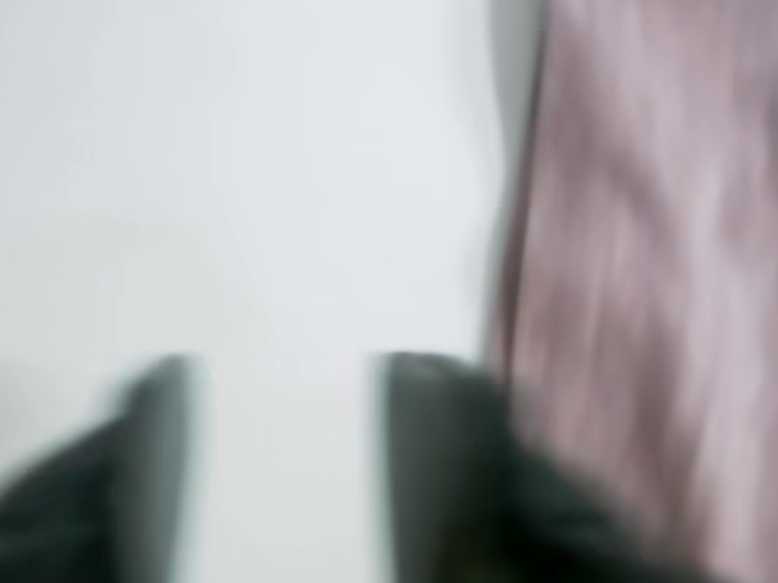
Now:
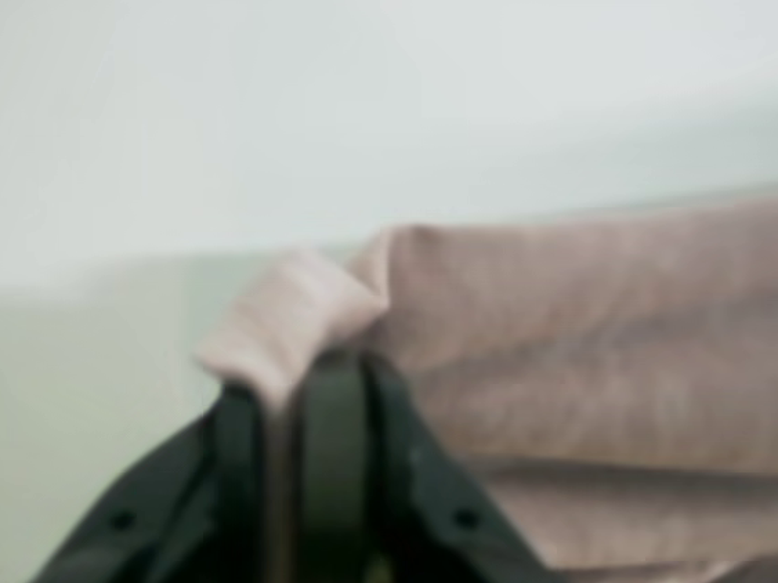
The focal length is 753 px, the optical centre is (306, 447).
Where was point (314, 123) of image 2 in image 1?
[341, 432]
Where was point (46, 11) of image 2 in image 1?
[126, 320]
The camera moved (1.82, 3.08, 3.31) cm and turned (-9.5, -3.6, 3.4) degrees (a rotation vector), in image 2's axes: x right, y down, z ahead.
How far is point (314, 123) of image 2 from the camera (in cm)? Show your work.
Same point in image 1: (341, 432)
Lens distortion: small
Without the rotation = (341, 432) rotated by (9.5, 3.6, -3.4) degrees = (385, 302)
Shift in y = 302 - 123 = 179 px
Pixels from centre = 302 - 447 = -145 px
Depth = (focal length * move down - pixels from centre * move ahead) / shift = (753 * 3.08 - (-145) * 3.31) / 179 = (2319.24 - (-479.95)) / 179 = 2799.19 / 179 = 15.6 cm
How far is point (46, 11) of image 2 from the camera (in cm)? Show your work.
Same point in image 1: (126, 320)
Lens distortion: small
Without the rotation = (126, 320) rotated by (9.5, 3.6, -3.4) degrees = (158, 199)
Shift in y = 199 - 11 = 188 px
Pixels from centre = 199 - 447 = -248 px
Depth = (focal length * move down - pixels from centre * move ahead) / shift = (753 * 3.08 - (-248) * 3.31) / 188 = (2319.24 - (-820.88)) / 188 = 3140.12 / 188 = 16.7 cm
